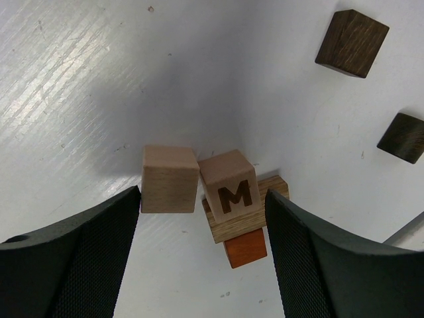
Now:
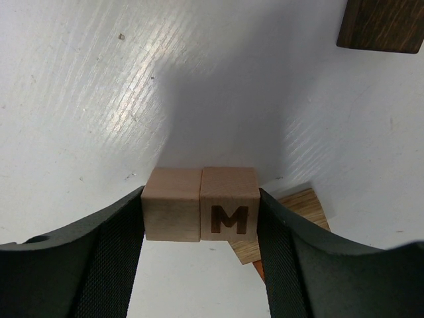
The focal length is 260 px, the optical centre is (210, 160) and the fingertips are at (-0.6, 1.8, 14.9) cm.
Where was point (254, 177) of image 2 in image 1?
[242, 156]
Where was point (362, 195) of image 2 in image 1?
[312, 184]
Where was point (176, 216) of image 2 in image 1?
[176, 186]
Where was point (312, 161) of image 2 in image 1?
[282, 152]
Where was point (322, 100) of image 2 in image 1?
[298, 102]
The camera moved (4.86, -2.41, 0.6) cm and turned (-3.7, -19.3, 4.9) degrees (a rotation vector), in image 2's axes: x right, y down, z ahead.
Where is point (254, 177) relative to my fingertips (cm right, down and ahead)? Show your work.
Match in image 1: (242, 156)
Lens distortion: small
With the camera's turn undone = (242, 156) rotated by (3.7, 19.3, -4.9) degrees = (338, 131)
Shift in x = 338 − 254 = 84 px
Pixels from centre = 338 − 210 = 128 px
Depth = (focal length × move right − pixels from centre × move ahead) ÷ shift = (260 × 4.86 − 128 × 0.6) ÷ 84 = (1263.6 − 76.8) ÷ 84 = 1186.8 ÷ 84 = 14.1 cm
Right of the camera = (x − centre x) × depth ÷ focal length = (254 − 210) × 14.1 ÷ 260 = 2.4 cm
Down from the camera = (y − centre y) × depth ÷ focal length = (177 − 160) × 14.1 ÷ 260 = 0.9 cm
From the fingertips = (right, down, depth) − fingertips = (2.4, 0.9, 14.1) − (-0.6, 1.8, 14.9) = (3.0, -0.9, -0.8) cm
If I closed now, would that point be between the fingertips? maybe
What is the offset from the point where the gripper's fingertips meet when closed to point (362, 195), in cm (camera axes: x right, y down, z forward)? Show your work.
Match in image 1: (312, 184)
Lens distortion: small
With the camera's turn undone = (312, 184) rotated by (3.7, 19.3, -4.9) degrees = (435, 155)
Shift in x = 435 − 362 = 73 px
Pixels from centre = 435 − 210 = 225 px
Depth = (focal length × move right − pixels from centre × move ahead) ÷ shift = (260 × 4.86 − 225 × 0.6) ÷ 73 = (1263.6 − 135) ÷ 73 = 1128.6 ÷ 73 = 15.5 cm
Right of the camera = (x − centre x) × depth ÷ focal length = (362 − 210) × 15.5 ÷ 260 = 9.1 cm
Down from the camera = (y − centre y) × depth ÷ focal length = (195 − 160) × 15.5 ÷ 260 = 2.1 cm
From the fingertips = (right, down, depth) − fingertips = (9.1, 2.1, 15.5) − (-0.6, 1.8, 14.9) = (9.7, 0.3, 0.6) cm
If I closed now, would that point be between the fingertips? no
